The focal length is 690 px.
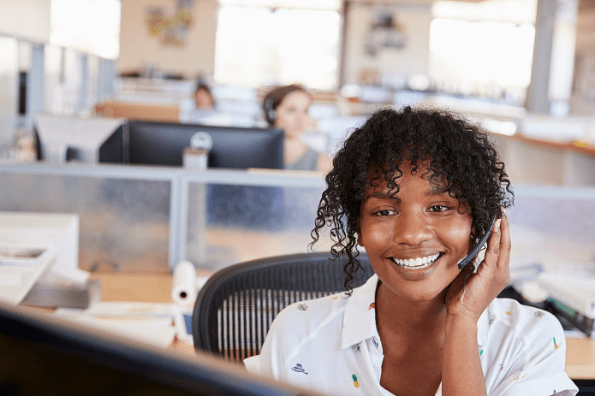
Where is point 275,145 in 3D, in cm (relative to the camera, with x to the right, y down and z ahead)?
(-8, -18, 235)

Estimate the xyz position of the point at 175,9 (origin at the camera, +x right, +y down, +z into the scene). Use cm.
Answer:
(-218, -335, 1223)

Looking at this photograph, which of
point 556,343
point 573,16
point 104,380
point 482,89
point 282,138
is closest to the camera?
point 104,380

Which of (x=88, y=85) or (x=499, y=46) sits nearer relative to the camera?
(x=88, y=85)

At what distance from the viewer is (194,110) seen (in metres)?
5.53

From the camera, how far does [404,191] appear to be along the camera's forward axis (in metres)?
0.93

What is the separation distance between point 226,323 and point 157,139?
4.13 ft

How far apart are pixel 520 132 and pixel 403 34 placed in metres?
7.25

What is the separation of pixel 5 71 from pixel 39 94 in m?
0.82

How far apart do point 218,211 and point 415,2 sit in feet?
35.7

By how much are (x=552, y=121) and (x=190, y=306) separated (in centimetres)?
442

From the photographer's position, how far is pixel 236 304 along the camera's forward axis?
1.21 metres

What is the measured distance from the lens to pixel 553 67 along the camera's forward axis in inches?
347

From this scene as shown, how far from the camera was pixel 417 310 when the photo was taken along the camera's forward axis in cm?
97

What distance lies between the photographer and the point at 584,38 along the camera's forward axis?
9093 millimetres

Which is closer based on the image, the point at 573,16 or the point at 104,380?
the point at 104,380

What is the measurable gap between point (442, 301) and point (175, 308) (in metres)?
0.79

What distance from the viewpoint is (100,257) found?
2.02m

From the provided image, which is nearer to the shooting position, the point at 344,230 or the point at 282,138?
the point at 344,230

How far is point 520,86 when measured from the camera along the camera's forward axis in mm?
9958

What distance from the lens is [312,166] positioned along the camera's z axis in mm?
3423

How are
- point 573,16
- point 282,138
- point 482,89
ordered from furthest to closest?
point 482,89 → point 573,16 → point 282,138

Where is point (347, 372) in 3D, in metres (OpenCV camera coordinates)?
(0.07, 0.25, 0.96)
